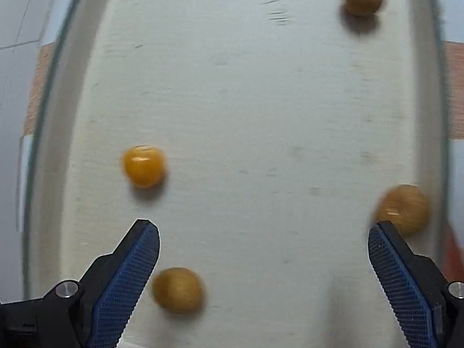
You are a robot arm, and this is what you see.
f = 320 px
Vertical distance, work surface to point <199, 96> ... 0 mm
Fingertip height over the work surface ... 32 mm
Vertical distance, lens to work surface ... 166 mm
